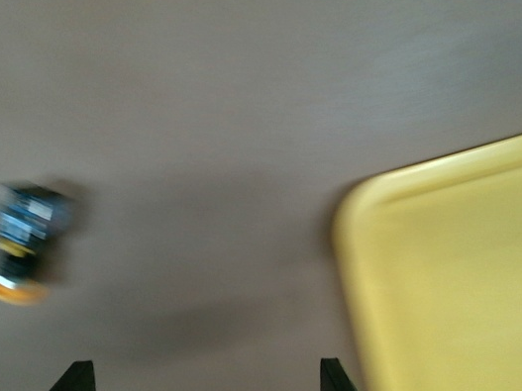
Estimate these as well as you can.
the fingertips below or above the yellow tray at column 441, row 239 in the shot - below
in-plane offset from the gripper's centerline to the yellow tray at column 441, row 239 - right 6.1 inches and up 1.6 inches
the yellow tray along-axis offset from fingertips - 4.0 inches
